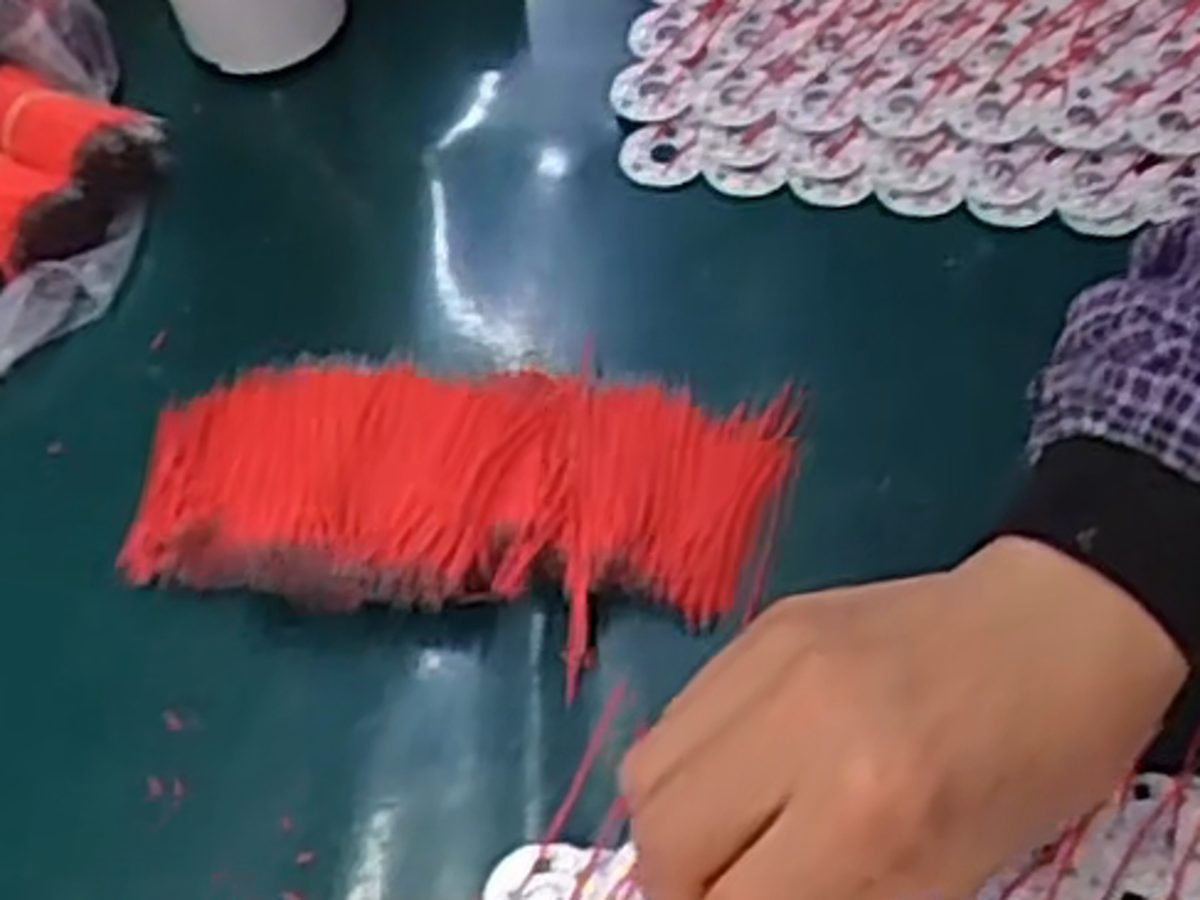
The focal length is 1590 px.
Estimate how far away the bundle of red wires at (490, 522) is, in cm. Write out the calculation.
Endpoints: (136, 505), (767, 547)
True size: about 18.9 cm
Size in the image = sqrt((767 - 136)^2 + (547 - 505)^2) = 632 px
Depth = focal length * true size / size in the image = 1590 * 18.9 / 632 = 47.5 cm
